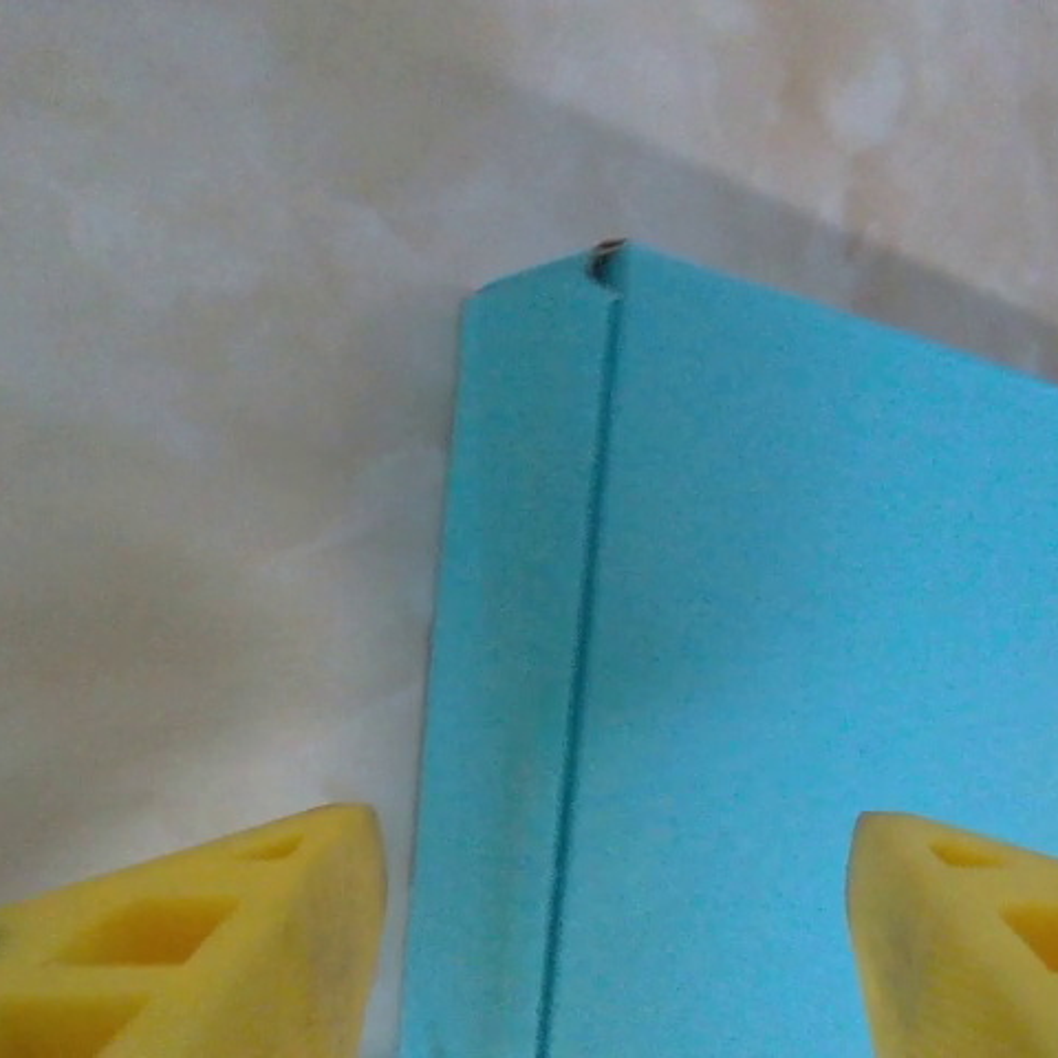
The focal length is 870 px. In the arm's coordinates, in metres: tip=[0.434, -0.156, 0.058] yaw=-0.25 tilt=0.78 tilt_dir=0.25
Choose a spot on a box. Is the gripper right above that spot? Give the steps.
Box: at (796, 567)
Spot straight below the gripper: (555, 818)
Gap right in the picture ≈ 0.040 m
Gap up in the picture ≈ 0.027 m
Picture right, in the arm's axes = (cos(yaw), sin(yaw)) = (cos(-0.25), sin(-0.25)) = (0.969, -0.247)
Picture up, in the arm's axes = (-sin(yaw), cos(yaw)) = (0.247, 0.969)
Move = gap right × picture right + gap up × picture up = 0.040 × (0.969, -0.247) + 0.027 × (0.247, 0.969) = (0.045, 0.016) m
Goal = tip + move = (0.434, -0.156) + (0.045, 0.016) = (0.479, -0.140) m
Distance to move = √(0.045² + 0.016²) = 0.048 m
Lined up (within 0.02 m)? 0.048 ≥ 0.02, so no
